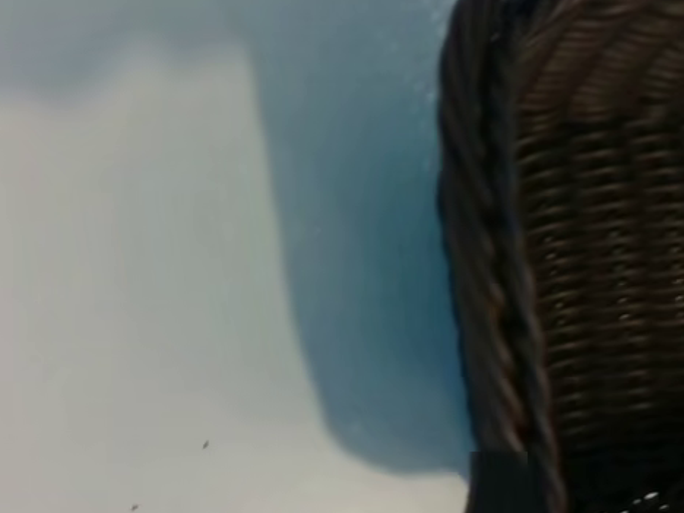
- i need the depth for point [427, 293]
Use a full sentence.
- From where the picture was taken, point [427, 293] is about 25.5 centimeters away.
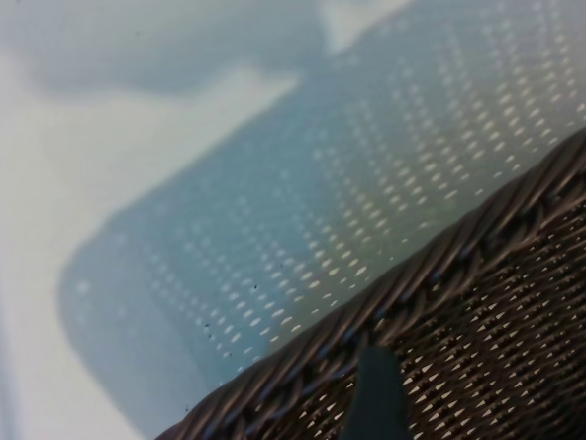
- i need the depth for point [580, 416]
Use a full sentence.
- From where the picture was taken, point [580, 416] is about 24.4 centimeters away.
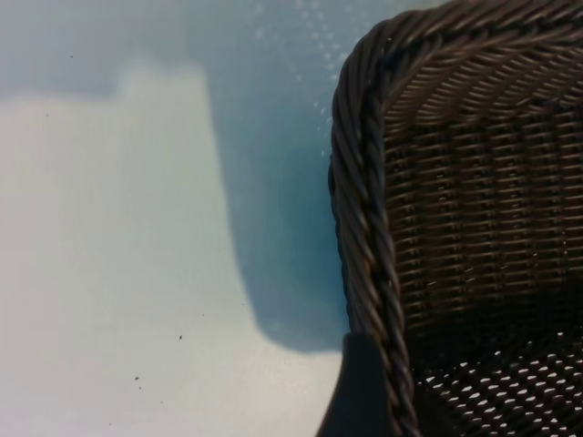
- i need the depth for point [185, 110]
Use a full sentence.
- From where the picture was taken, point [185, 110] is about 22.2 centimeters away.
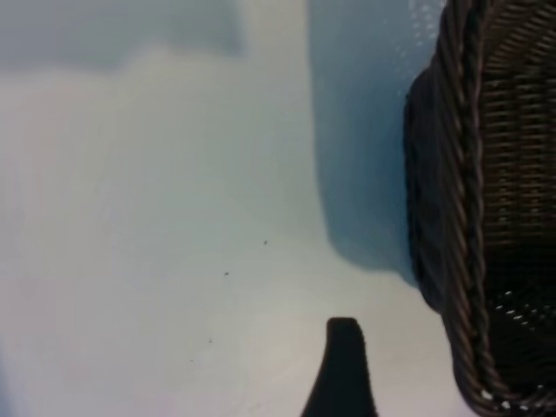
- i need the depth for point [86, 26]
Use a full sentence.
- From where the picture was taken, point [86, 26] is about 22.5 centimeters away.
